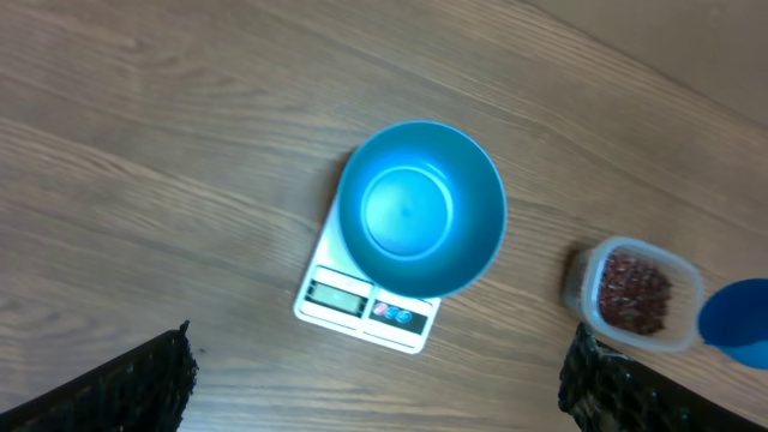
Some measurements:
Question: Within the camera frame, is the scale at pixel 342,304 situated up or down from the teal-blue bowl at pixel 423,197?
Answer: down

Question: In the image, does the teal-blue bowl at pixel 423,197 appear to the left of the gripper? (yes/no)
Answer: no

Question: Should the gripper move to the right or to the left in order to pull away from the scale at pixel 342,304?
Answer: right

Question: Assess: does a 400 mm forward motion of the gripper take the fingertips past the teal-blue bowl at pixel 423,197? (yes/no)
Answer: yes

